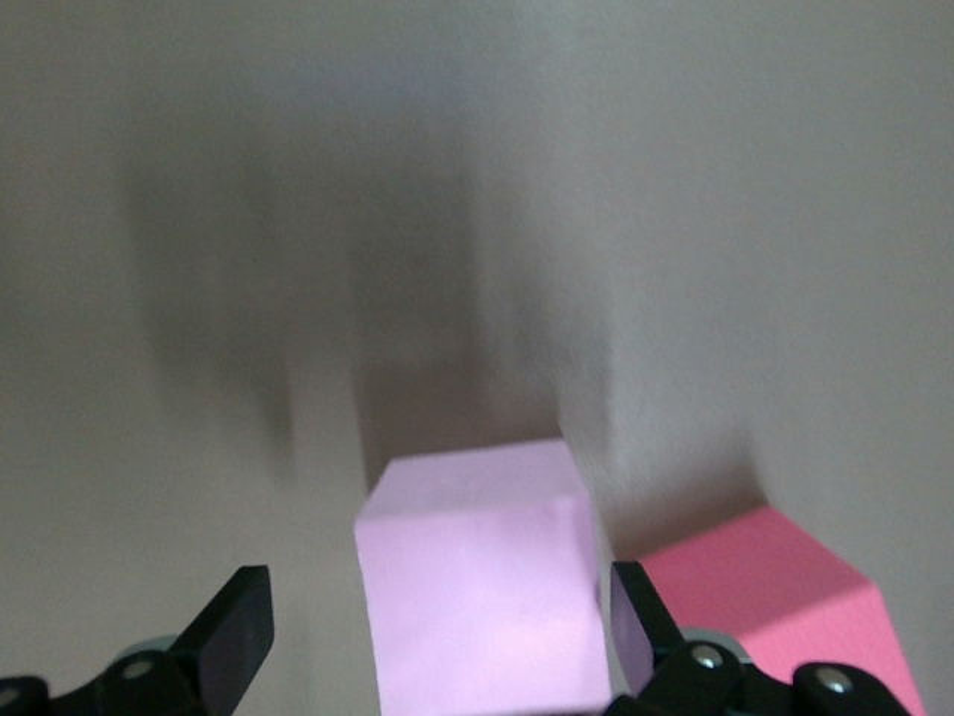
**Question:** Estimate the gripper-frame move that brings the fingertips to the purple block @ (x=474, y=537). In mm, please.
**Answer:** 9 millimeters to the right, 19 millimeters up, 20 millimeters back.

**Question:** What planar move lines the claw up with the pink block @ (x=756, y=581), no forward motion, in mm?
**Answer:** 94 millimeters to the right, 7 millimeters down.

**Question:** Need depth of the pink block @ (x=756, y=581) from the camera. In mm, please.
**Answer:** Approximately 172 millimeters.

